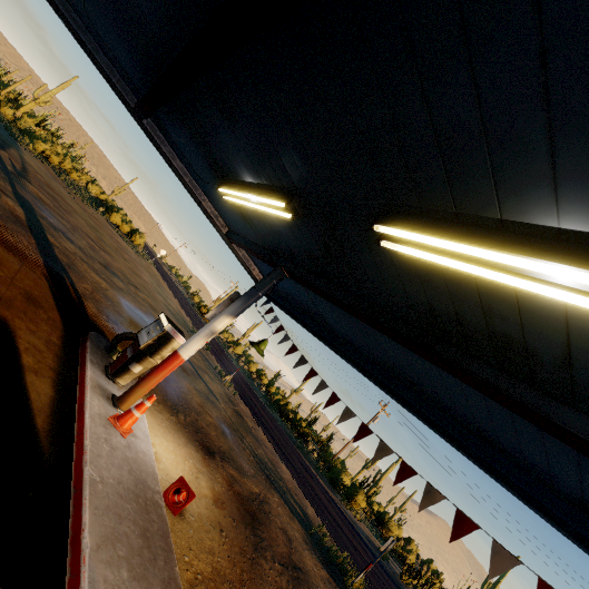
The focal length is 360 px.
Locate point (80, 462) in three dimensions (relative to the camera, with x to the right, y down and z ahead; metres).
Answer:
(-2.69, 2.12, 4.56)

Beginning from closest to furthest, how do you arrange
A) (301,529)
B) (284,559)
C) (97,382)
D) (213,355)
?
(97,382)
(284,559)
(301,529)
(213,355)

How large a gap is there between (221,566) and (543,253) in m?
6.43

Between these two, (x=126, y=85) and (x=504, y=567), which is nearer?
(x=504, y=567)

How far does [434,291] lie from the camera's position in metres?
3.38

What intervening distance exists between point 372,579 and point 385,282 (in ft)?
47.7

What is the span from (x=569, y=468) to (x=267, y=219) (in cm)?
530

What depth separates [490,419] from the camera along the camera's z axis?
4.42 m

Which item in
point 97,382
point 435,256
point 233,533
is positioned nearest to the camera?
point 435,256

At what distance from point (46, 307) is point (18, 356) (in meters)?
2.48

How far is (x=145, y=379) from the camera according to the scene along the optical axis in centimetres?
652

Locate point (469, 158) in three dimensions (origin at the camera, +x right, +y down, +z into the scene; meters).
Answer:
(1.02, -0.79, 2.05)

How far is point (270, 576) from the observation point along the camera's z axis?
679cm

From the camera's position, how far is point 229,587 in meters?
5.46

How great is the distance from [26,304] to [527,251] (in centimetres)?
801

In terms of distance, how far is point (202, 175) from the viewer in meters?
8.16

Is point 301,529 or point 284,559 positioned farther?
point 301,529

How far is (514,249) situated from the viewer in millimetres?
2080

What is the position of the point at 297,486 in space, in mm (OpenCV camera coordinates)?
(157, 8328, 15535)

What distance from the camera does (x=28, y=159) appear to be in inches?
929

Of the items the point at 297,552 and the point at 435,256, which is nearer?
the point at 435,256

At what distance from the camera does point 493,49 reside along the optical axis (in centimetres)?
156

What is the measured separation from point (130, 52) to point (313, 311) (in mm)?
6062
